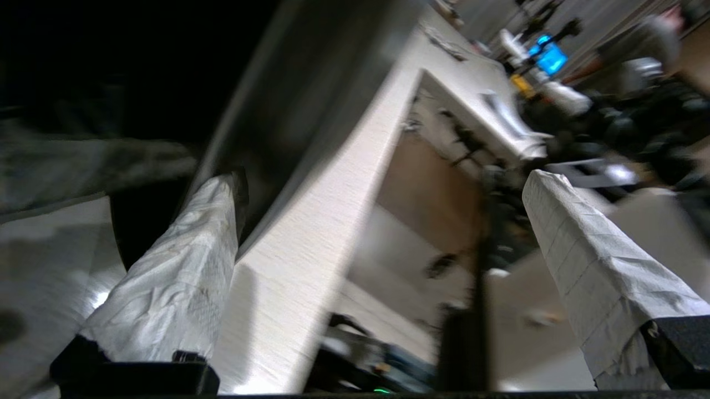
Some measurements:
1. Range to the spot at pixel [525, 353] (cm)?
39.1
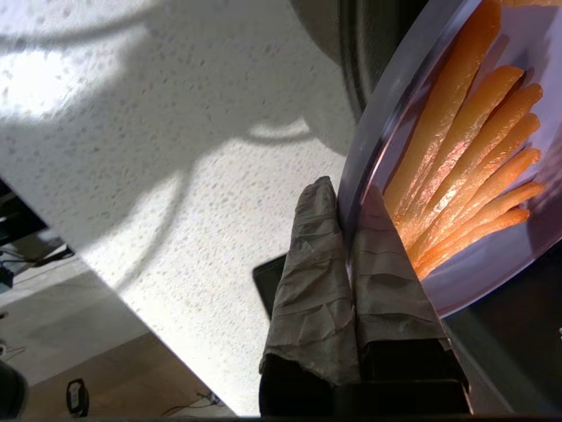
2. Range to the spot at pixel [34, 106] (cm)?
18.8
